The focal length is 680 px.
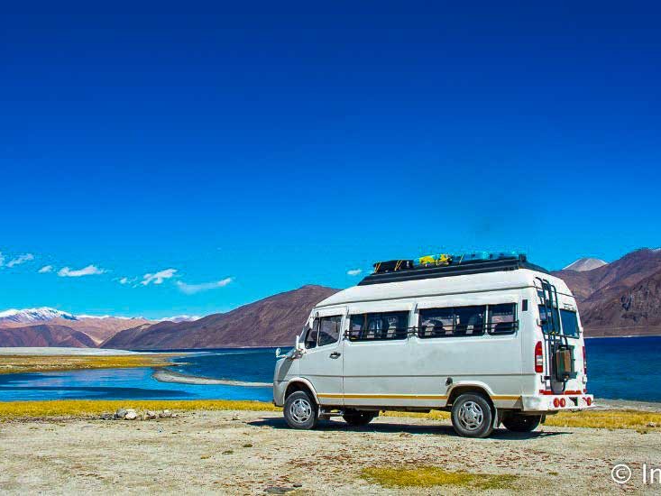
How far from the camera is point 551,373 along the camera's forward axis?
1614cm

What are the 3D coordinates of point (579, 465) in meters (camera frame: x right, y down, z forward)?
(4.71, 4.12, 12.57)

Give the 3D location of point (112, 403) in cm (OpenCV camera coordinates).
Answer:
(-1172, 839, 3687)

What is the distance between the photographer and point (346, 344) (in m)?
19.4

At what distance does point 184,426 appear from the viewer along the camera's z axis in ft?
72.0

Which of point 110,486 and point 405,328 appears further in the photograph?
point 405,328

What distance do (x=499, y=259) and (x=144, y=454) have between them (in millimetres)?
9920

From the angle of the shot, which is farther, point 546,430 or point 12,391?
point 12,391

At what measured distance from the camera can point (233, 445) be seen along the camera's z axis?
16.6 metres

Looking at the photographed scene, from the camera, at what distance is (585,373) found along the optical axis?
17818 millimetres

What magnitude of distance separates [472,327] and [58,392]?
55.2 m

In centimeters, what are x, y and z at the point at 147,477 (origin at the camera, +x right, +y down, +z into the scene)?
(-332, 418, 1242)

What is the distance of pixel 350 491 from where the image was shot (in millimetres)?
10814

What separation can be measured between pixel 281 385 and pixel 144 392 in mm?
46097

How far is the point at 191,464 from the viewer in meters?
13.7

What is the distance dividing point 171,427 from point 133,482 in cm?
958

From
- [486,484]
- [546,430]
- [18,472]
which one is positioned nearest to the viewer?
[486,484]

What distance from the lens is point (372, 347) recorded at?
1889 centimetres

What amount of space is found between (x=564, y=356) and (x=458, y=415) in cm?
305

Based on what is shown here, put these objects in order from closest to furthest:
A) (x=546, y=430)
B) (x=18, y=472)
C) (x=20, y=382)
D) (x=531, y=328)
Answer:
1. (x=18, y=472)
2. (x=531, y=328)
3. (x=546, y=430)
4. (x=20, y=382)

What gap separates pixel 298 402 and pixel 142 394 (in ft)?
144

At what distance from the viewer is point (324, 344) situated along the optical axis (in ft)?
65.5

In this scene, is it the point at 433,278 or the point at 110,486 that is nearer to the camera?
the point at 110,486
